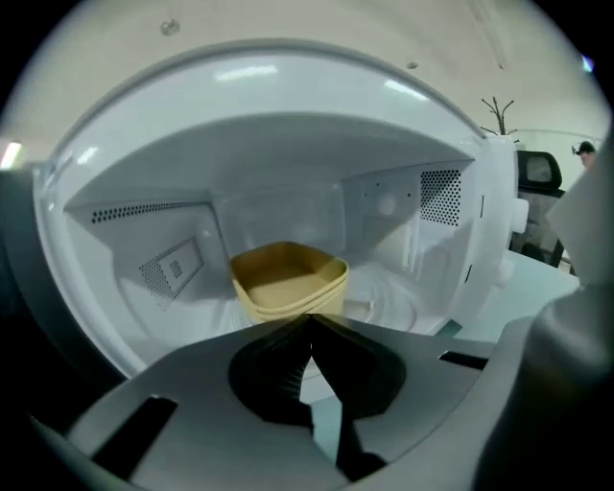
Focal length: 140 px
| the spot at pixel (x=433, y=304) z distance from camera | 0.150 metres. |
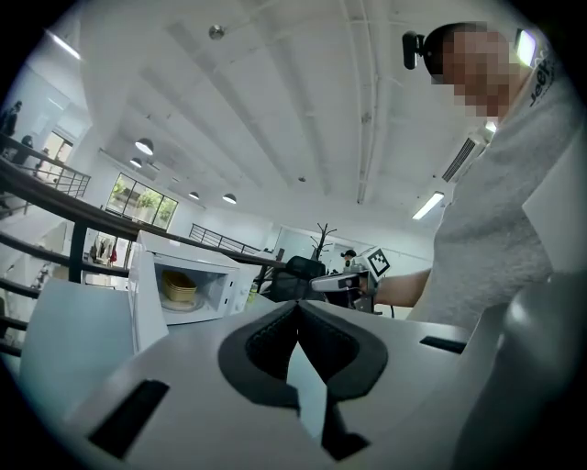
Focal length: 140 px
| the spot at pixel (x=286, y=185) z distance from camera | 4.558 metres. |
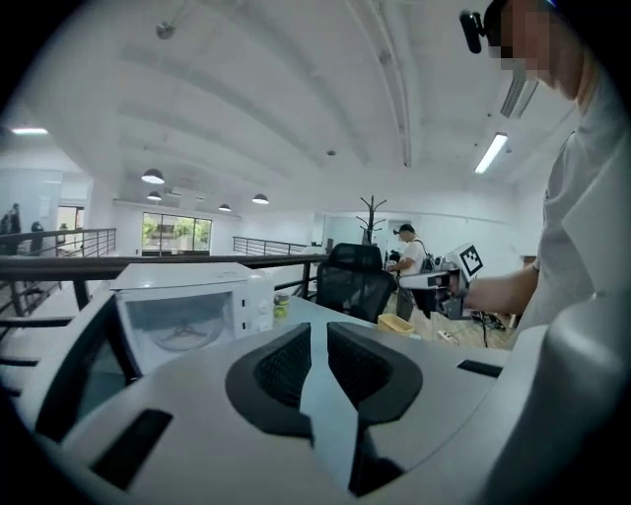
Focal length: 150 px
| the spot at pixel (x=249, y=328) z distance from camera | 0.439 metres. |
